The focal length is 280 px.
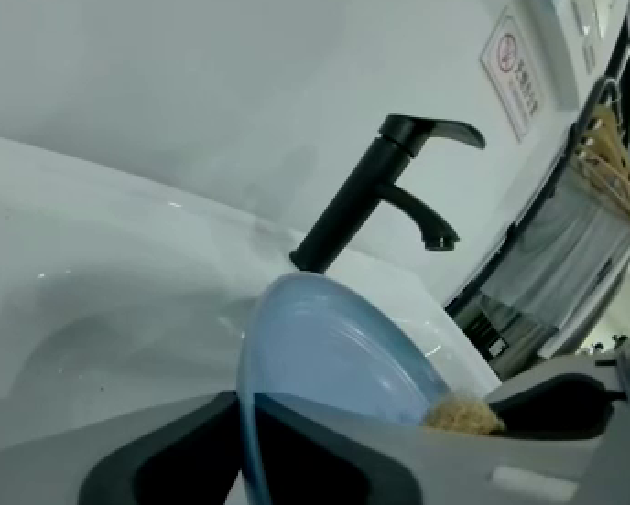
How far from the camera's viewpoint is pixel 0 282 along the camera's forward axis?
78 mm

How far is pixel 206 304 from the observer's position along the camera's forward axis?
0.620ft

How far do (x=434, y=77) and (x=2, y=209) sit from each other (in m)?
0.488

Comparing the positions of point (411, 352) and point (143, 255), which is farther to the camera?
point (411, 352)

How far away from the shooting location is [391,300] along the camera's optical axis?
1.281ft

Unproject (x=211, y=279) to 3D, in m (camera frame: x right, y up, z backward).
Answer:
(-0.076, -0.020, -0.194)

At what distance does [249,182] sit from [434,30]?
1.046 feet

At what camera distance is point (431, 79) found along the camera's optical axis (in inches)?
13.79

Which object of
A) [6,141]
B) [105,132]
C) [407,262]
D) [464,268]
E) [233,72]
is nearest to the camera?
[6,141]

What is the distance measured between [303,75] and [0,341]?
0.335 metres

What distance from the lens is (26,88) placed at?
0.447 feet

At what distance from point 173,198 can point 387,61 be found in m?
0.300

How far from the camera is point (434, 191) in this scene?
0.470 m

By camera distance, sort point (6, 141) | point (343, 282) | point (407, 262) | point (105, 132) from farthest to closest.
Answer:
point (407, 262)
point (343, 282)
point (105, 132)
point (6, 141)

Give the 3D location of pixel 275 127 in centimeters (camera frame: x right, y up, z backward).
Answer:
(-3.9, 14.0, -29.1)

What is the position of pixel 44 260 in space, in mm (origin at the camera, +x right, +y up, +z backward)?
(-145, -4, -105)

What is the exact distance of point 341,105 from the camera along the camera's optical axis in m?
0.314

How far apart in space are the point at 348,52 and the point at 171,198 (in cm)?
25.3

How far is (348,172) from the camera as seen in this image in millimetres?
374

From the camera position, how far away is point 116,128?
0.676 feet

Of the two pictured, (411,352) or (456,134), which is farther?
(411,352)

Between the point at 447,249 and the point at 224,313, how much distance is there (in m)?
0.183

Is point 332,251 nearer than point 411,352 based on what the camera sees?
No
